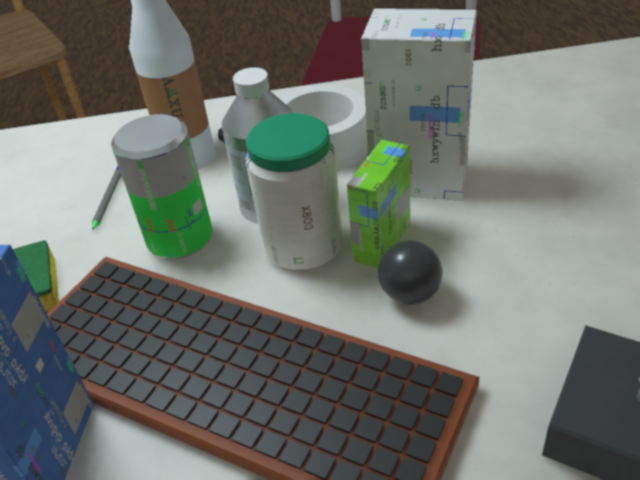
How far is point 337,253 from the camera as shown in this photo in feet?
2.061

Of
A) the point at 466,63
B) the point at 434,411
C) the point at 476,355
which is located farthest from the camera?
the point at 466,63

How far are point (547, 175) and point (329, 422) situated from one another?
14.21 inches

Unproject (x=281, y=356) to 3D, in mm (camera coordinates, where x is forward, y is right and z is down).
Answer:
(531, -30, 90)

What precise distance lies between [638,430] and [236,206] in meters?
0.422

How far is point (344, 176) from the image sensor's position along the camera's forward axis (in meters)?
0.726

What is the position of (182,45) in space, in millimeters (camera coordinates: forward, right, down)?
(677, -135, -191)

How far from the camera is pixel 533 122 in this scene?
2.520ft

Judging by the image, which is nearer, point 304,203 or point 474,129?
point 304,203

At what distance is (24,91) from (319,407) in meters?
2.752

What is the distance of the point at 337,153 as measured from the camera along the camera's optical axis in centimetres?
71.9

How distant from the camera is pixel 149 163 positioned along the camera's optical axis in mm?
576

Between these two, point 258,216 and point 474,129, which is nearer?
point 258,216

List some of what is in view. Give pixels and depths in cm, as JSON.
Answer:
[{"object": "can", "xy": [163, 185], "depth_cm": 59.3}]

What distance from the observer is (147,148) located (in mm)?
575

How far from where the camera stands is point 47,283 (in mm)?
605

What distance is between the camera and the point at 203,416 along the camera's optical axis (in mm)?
496

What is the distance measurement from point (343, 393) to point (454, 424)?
82mm
